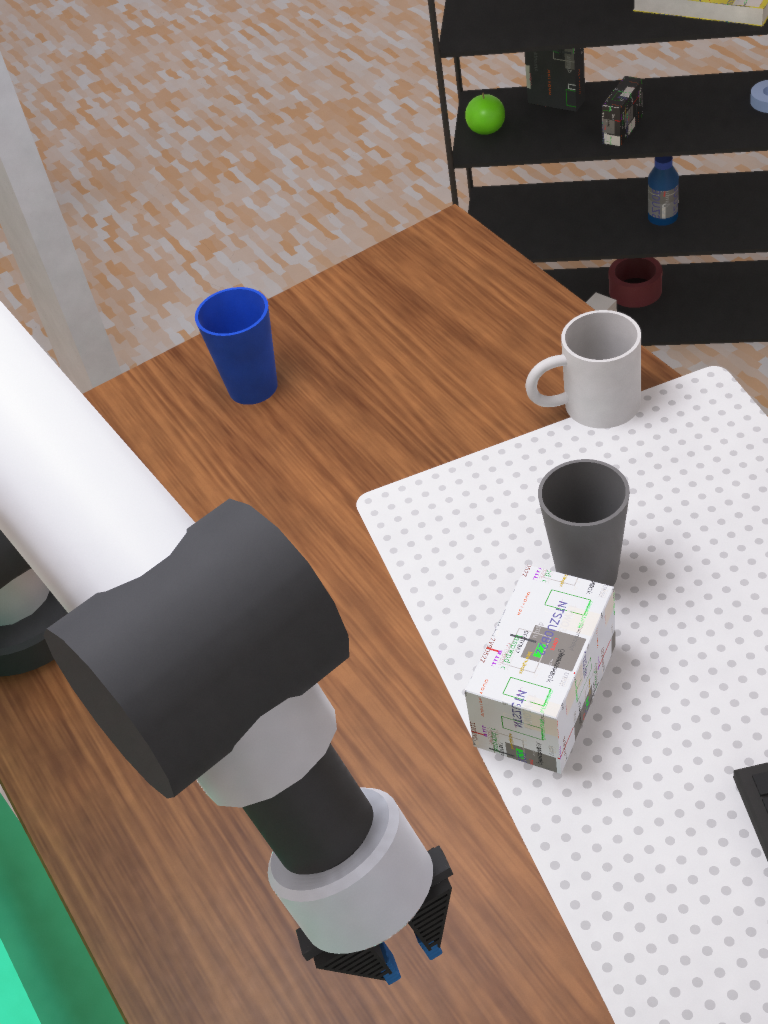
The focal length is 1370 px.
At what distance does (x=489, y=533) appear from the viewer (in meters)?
1.14

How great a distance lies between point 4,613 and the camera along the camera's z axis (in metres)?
1.09

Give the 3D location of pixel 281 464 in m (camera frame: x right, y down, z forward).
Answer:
(-0.092, -0.043, 1.233)

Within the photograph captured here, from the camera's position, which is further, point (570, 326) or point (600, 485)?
point (570, 326)

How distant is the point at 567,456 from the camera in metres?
1.19

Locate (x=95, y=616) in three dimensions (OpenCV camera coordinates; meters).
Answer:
(-0.129, 0.047, 0.611)

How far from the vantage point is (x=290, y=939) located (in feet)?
3.04

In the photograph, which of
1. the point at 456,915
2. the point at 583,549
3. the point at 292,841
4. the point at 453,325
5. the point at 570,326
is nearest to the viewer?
the point at 292,841

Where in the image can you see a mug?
[591, 380]

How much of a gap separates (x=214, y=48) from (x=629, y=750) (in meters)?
2.86

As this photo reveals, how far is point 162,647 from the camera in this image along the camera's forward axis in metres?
0.60

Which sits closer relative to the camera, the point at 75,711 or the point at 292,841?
the point at 292,841

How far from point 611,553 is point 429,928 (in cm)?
39.9

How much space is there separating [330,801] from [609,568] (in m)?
0.45

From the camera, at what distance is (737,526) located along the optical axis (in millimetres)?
1111

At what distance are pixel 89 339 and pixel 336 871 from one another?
156.3 centimetres

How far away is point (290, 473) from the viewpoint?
1.22 meters

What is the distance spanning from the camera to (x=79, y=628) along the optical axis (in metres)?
0.61
